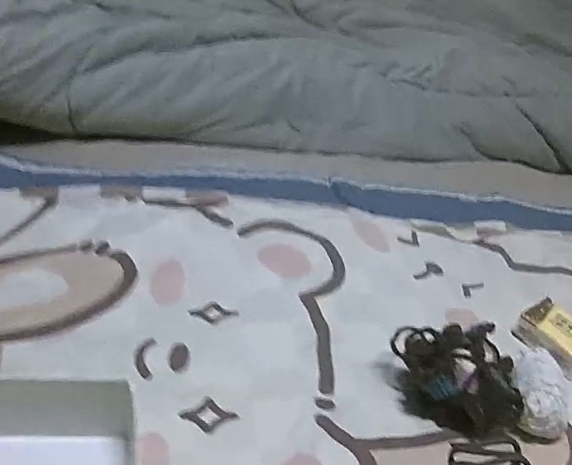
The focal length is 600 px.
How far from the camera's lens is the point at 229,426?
1.191 ft

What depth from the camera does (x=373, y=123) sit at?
0.771 meters

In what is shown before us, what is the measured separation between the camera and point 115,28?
0.698m

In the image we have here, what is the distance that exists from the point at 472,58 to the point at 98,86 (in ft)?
1.686

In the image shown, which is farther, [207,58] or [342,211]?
[207,58]

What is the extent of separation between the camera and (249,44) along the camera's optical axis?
767mm

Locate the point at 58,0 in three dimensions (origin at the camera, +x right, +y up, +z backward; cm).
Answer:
(-28.3, 31.9, -70.3)

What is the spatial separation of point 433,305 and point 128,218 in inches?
10.93

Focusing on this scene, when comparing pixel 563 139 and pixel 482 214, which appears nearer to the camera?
pixel 482 214

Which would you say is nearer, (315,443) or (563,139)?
(315,443)

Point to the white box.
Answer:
(122, 464)

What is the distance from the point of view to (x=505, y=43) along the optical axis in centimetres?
91.4

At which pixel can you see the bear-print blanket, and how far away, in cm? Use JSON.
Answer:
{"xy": [90, 303], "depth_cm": 44.2}

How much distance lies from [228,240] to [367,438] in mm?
222

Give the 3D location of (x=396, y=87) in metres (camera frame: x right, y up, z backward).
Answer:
(0.145, 0.201, -0.787)

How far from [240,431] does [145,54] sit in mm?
510

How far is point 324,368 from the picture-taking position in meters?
0.422

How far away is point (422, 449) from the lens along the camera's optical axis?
1.235 feet

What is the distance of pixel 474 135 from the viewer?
814 millimetres
